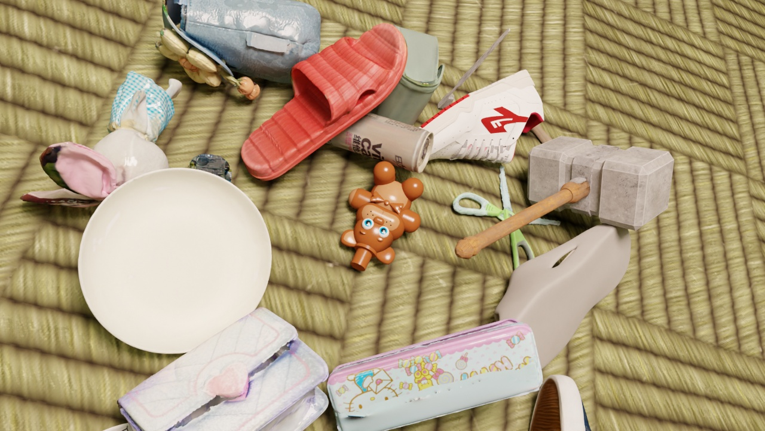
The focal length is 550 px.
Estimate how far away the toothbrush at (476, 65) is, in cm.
73.0
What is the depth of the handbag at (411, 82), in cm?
72.3
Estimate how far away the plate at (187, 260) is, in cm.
55.2
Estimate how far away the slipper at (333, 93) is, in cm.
64.1
